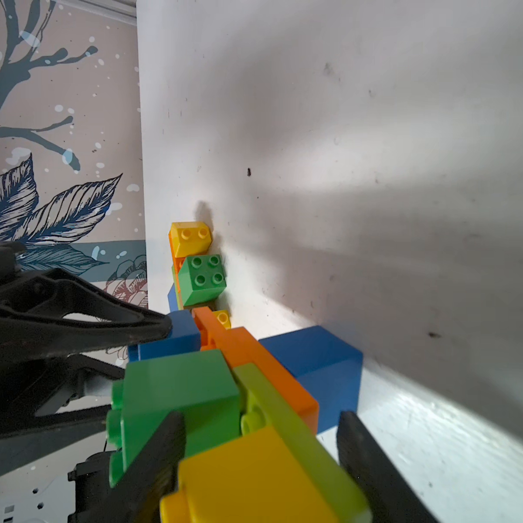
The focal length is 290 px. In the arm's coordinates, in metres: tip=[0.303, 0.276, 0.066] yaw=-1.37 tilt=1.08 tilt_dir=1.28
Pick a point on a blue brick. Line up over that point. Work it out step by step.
Blue brick: pixel (323, 362)
Where the gripper would land: (259, 425)
Error right in the picture ≈ -0.010 m (measured in the arm's xy plane; from this camera angle, the point appears right of the landing spot)
Error up in the picture ≈ 0.009 m
Picture right, in the arm's axes = (cos(yaw), sin(yaw)) = (cos(-1.37), sin(-1.37)) = (0.199, -0.980)
Picture up, in the arm's axes = (-sin(yaw), cos(yaw)) = (0.980, 0.199)
Move = error right * picture right + error up * picture up = -0.010 * (0.199, -0.980) + 0.009 * (0.980, 0.199) = (0.007, 0.012) m
New position = tip + move = (0.303, 0.276) + (0.007, 0.012) = (0.310, 0.288) m
Length of the move = sqrt(0.007^2 + 0.012^2) = 0.014 m
Already lined up (within 0.02 m)? 0.014 < 0.02, so yes
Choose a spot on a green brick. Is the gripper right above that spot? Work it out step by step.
Green brick: pixel (201, 273)
Where the gripper would land: (259, 425)
Error right in the picture ≈ -0.164 m
Error up in the picture ≈ 0.032 m
Picture right, in the arm's axes = (cos(yaw), sin(yaw)) = (cos(-1.37), sin(-1.37)) = (0.199, -0.980)
Picture up, in the arm's axes = (-sin(yaw), cos(yaw)) = (0.980, 0.199)
Move = error right * picture right + error up * picture up = -0.164 * (0.199, -0.980) + 0.032 * (0.980, 0.199) = (-0.001, 0.167) m
New position = tip + move = (0.303, 0.276) + (-0.001, 0.167) = (0.302, 0.443) m
Length of the move = sqrt((-0.001)^2 + 0.167^2) = 0.167 m
Lined up (within 0.02 m)? 0.167 >= 0.02, so no
